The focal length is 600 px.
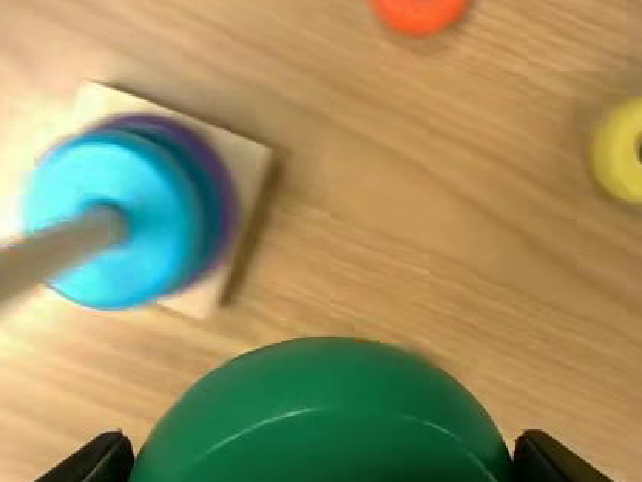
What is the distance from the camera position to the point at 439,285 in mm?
294

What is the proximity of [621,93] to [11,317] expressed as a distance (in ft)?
1.02

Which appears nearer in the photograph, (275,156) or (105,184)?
(105,184)

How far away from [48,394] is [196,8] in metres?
0.20

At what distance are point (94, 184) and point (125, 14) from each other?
106 mm

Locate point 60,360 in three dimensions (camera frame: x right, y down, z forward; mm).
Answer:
(-130, 60, 297)

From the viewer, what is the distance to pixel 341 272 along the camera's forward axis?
0.29m

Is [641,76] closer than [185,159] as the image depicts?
No

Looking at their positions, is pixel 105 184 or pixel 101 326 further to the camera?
pixel 101 326

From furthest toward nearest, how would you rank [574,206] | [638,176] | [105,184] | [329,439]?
[574,206] → [638,176] → [105,184] → [329,439]

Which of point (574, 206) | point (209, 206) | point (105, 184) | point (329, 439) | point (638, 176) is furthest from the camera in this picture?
point (574, 206)

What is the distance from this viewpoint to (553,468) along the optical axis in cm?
7.9

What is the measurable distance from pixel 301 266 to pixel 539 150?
12.6cm

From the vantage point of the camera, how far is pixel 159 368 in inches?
11.76

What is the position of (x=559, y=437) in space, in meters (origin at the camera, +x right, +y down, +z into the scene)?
(0.125, 0.103, 0.311)

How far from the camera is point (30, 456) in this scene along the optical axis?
1.002 feet

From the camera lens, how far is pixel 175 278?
0.22 meters

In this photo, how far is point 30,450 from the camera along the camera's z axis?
0.30 meters

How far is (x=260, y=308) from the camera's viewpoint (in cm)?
29.4

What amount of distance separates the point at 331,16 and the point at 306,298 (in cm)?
13.2

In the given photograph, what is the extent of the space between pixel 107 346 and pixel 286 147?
0.13 meters

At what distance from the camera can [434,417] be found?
0.08 metres

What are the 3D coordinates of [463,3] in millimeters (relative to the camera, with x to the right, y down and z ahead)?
(61, -101, 255)
